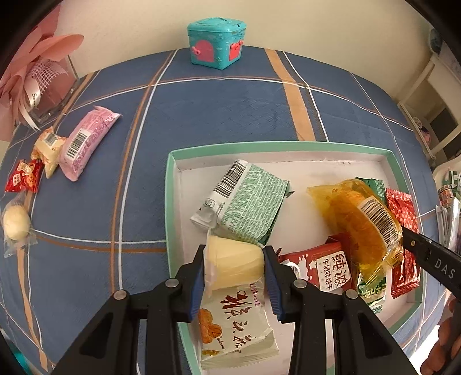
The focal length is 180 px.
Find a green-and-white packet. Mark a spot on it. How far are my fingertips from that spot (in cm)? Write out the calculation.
Where the fingertips would meet: at (232, 248), depth ≈ 13.1 cm
Green-and-white packet: at (242, 207), depth ≈ 12.8 cm
Forward = object depth − fingertip depth = 12.8 − 13.1 = -0.3 cm
Right of the fingertips ≈ 0.7 cm
Down from the fingertips ≈ -3.1 cm
Distance = √(forward² + right² + down²) = √((-0.3)² + 0.7² + (-3.1)²) = 3.2 cm
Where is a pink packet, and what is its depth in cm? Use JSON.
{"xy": [96, 123], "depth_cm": 15.2}
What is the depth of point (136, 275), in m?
0.13
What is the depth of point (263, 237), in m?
0.13
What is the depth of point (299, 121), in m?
0.20
